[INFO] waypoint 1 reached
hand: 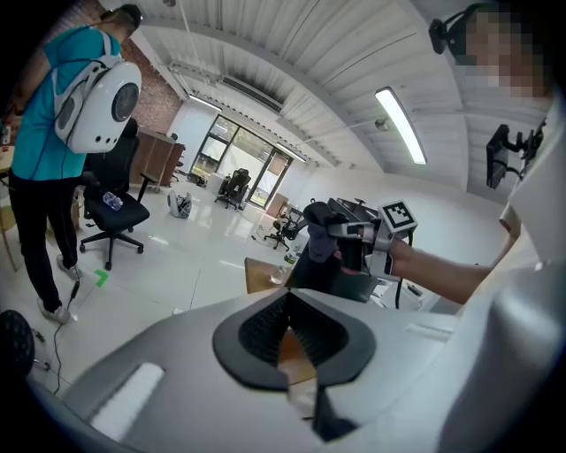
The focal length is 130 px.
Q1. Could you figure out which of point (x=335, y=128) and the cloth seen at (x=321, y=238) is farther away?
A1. point (x=335, y=128)

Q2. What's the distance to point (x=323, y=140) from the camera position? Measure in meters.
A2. 3.11 metres

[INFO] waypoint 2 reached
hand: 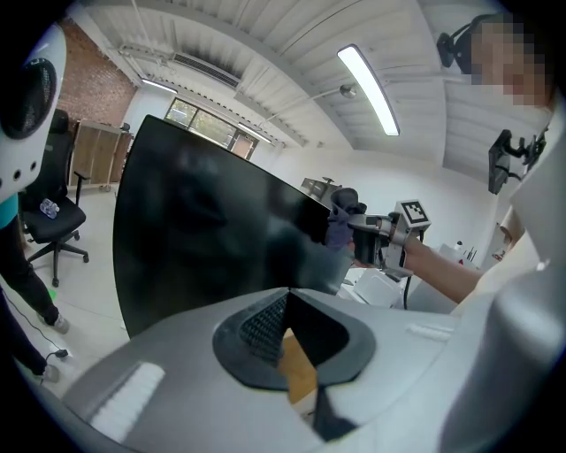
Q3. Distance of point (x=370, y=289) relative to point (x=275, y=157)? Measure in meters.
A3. 5.10 metres

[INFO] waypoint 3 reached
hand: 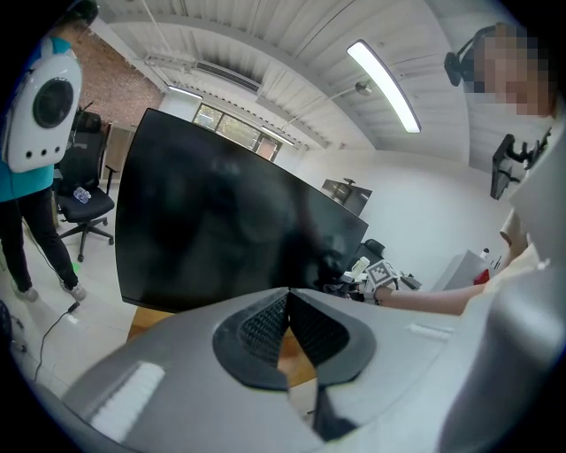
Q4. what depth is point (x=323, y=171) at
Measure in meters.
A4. 3.46 metres

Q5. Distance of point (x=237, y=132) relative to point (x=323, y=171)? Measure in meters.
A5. 3.41 metres

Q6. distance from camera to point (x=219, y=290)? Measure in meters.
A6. 0.25 metres

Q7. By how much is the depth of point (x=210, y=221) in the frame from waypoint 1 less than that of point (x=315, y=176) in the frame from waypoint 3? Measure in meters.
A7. 1.37 metres

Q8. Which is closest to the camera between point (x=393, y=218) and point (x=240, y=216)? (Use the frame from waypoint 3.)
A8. point (x=240, y=216)

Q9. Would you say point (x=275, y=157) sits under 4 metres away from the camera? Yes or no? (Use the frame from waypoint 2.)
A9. no

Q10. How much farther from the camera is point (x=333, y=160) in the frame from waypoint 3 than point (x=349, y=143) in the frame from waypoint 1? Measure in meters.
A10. 0.63 metres

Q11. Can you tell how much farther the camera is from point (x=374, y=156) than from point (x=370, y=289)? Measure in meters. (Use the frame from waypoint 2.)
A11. 1.26 metres

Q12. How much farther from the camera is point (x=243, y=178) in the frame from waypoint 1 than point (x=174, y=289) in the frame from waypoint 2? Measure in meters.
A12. 3.13 metres

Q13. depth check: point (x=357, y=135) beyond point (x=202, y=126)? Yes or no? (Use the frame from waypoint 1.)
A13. no

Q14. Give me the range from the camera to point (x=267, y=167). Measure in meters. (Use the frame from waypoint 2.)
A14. 4.86 metres

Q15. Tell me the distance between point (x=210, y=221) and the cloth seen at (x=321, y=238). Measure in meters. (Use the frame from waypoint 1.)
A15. 2.51 metres

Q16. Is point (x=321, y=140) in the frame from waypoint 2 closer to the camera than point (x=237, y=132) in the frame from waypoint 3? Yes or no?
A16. yes

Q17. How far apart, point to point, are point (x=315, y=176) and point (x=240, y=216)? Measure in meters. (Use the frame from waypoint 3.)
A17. 3.87 metres

